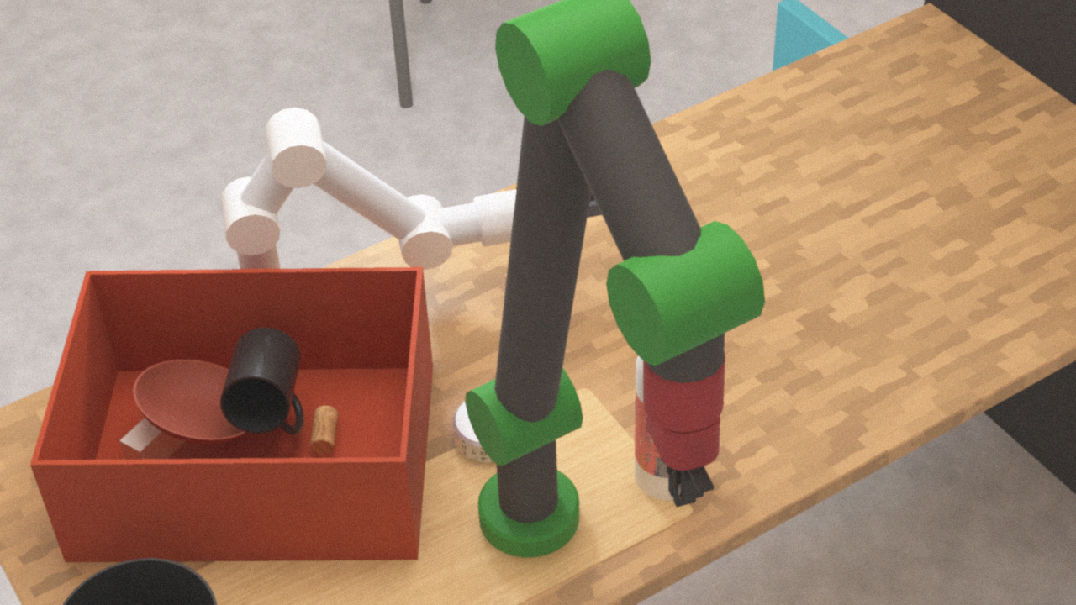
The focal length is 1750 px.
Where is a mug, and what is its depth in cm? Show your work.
Location: (258, 396)
Opposite edges: (262, 328), (262, 433)
Size in the image = 433 - 328 = 105 px
Real size ≈ 12.4 cm
Depth = focal length · real size / size in the image = 1750 · 12.4 / 105 = 206.7 cm
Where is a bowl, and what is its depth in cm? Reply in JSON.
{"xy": [185, 401], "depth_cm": 207.9}
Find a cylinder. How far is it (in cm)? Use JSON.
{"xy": [324, 430], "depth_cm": 207.1}
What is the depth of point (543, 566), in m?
1.958
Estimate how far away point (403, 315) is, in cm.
211.3
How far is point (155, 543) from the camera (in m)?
1.955
